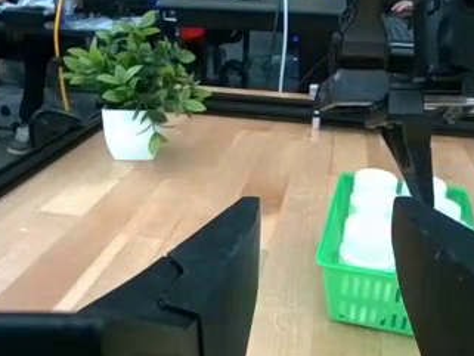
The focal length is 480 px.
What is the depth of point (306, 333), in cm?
33.5
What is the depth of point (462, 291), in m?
0.072
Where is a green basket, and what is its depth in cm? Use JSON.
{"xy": [362, 291], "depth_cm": 32.5}
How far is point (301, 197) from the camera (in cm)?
53.2
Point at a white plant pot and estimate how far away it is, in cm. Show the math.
Position in the image: (129, 132)
Endpoints: (105, 135), (151, 135)
Span in the image = 151 − 105 = 46 px
Real span ≈ 5.9 cm
Depth = focal length × real span ÷ span in the image = 480 × 5.9 ÷ 46 = 61.6 cm
